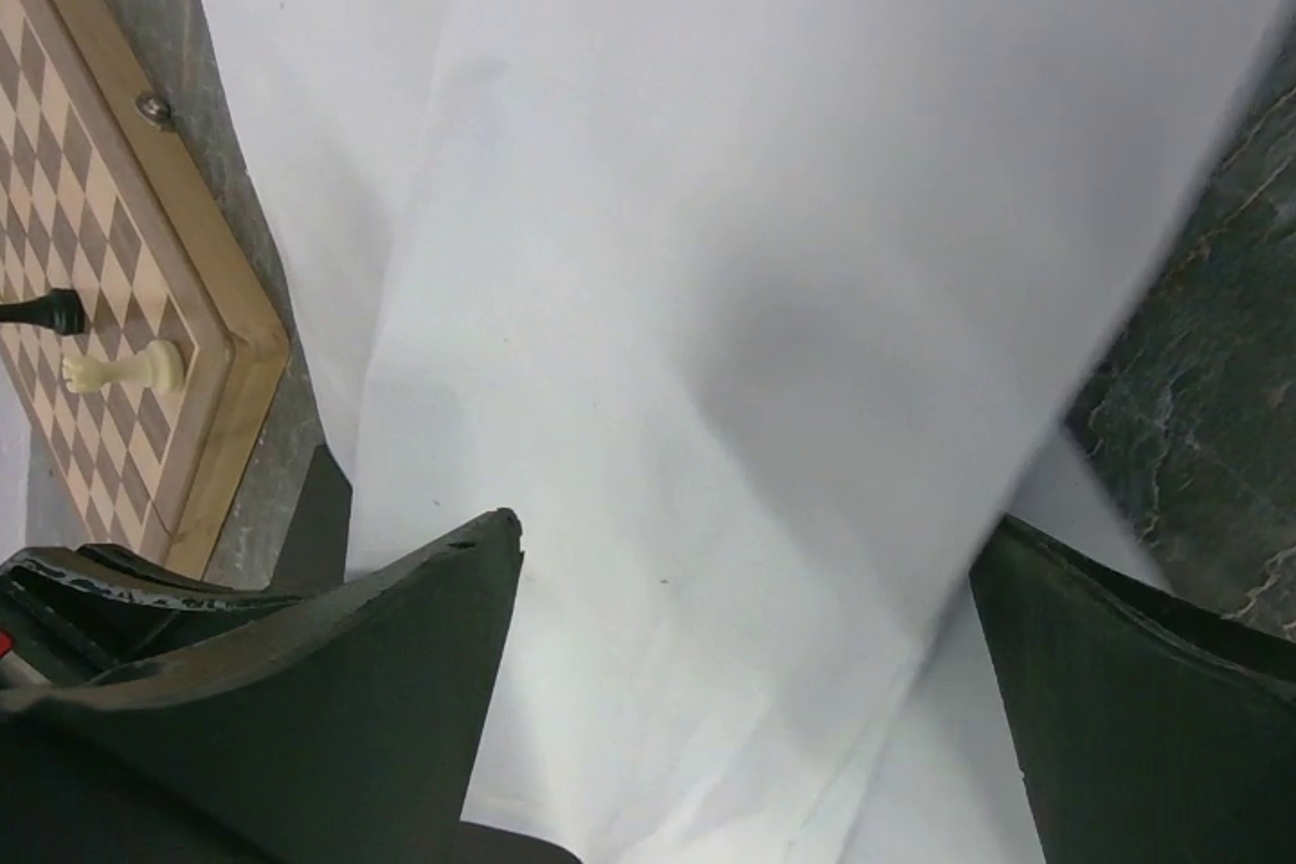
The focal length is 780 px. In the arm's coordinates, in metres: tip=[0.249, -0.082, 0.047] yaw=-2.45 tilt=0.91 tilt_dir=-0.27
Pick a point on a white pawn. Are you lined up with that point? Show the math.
White pawn: at (150, 369)
Where the gripper would land, going straight down: (835, 487)
Offset right in the image: about -0.343 m
Offset up in the image: about 0.011 m
Image right, in the arm's axes = (cos(yaw), sin(yaw)) = (cos(-2.45), sin(-2.45)) = (-0.770, -0.638)
Image up, in the arm's axes = (-sin(yaw), cos(yaw)) = (0.638, -0.770)
Move = offset right * image right + offset up * image up = -0.343 * (-0.770, -0.638) + 0.011 * (0.638, -0.770) = (0.271, 0.210) m
New position = tip + move = (0.249, -0.082) + (0.271, 0.210) = (0.520, 0.128) m
Length of the move = sqrt(0.271^2 + 0.210^2) = 0.343 m
Lined up (within 0.02 m)? 0.343 >= 0.02, so no
